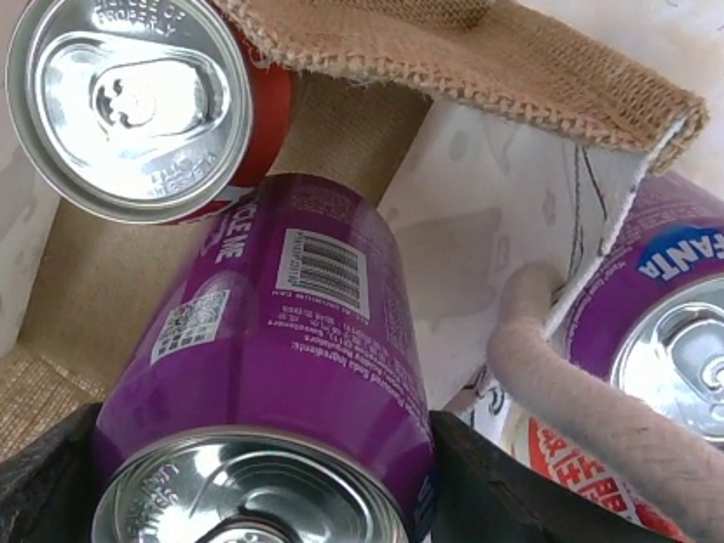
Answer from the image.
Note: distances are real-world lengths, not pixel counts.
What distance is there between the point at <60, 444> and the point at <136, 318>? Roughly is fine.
~0.19 m.
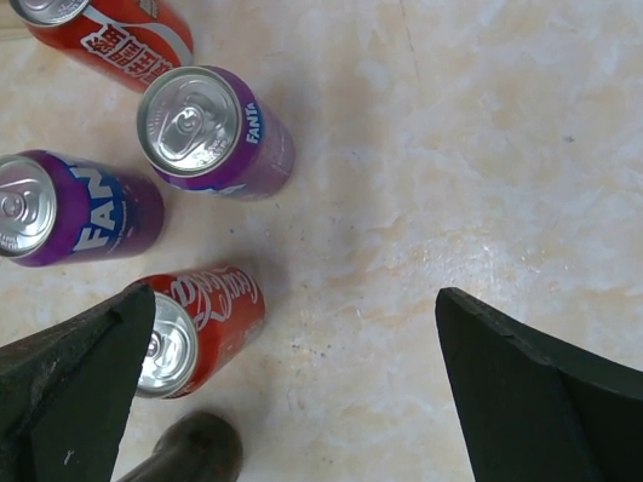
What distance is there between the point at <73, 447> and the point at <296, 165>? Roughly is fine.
~0.26 m.
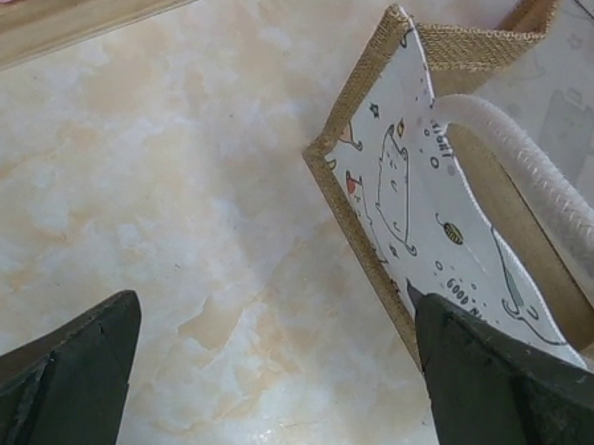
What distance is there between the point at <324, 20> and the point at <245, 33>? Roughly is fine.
~0.06 m.
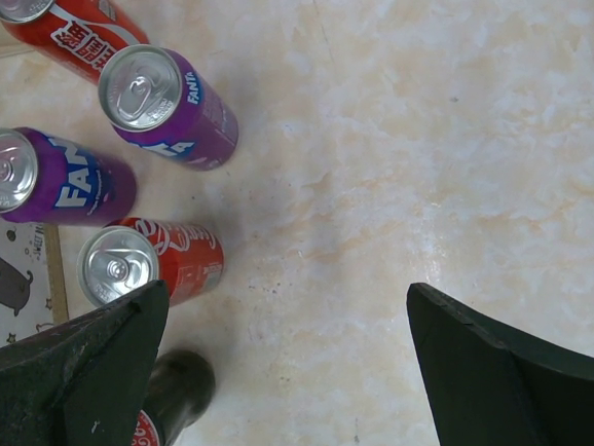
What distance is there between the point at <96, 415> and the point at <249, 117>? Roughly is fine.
~0.29 m.
